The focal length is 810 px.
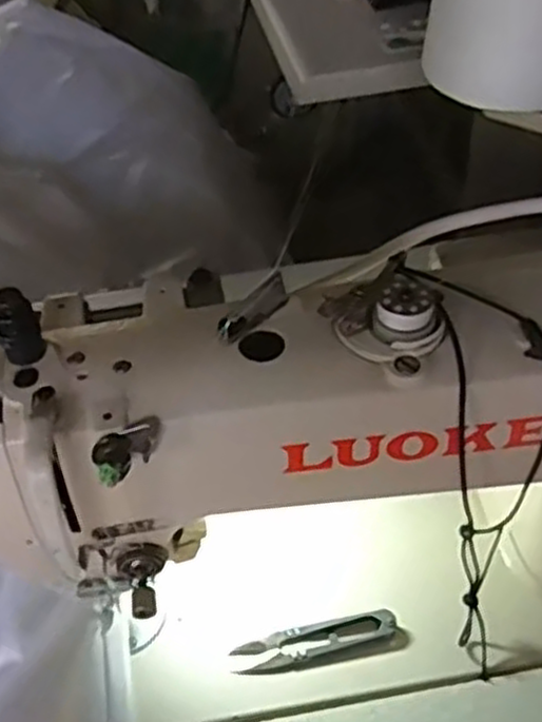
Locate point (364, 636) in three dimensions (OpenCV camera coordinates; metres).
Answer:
(0.058, 0.172, 0.501)

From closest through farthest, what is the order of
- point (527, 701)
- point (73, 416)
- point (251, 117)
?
1. point (73, 416)
2. point (527, 701)
3. point (251, 117)

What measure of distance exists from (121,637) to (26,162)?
113.3 cm

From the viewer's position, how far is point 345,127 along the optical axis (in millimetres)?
2222

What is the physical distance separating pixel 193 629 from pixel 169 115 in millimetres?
1197

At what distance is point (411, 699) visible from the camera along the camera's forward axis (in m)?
0.477

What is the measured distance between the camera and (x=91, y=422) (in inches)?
13.81

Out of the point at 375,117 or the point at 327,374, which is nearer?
the point at 327,374

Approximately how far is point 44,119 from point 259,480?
1.329m

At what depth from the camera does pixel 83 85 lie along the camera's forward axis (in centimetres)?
157.4

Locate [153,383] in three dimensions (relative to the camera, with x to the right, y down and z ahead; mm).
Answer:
(-53, 10, 363)

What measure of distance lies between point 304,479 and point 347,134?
6.461ft

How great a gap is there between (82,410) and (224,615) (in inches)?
8.80

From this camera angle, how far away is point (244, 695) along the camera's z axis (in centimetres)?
48.2

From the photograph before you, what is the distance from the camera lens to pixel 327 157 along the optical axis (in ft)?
7.443

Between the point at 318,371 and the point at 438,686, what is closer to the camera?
the point at 318,371

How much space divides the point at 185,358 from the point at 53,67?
142.9 cm

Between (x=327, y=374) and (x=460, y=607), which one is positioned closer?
(x=327, y=374)

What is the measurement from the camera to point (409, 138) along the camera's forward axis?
7.109 ft

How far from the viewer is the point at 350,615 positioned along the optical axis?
0.508 meters

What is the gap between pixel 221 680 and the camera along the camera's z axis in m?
0.488

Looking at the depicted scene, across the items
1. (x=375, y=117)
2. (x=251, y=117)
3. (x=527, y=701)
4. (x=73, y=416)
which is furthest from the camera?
(x=251, y=117)

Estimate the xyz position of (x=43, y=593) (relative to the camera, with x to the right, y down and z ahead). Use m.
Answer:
(-0.141, 0.144, 0.493)
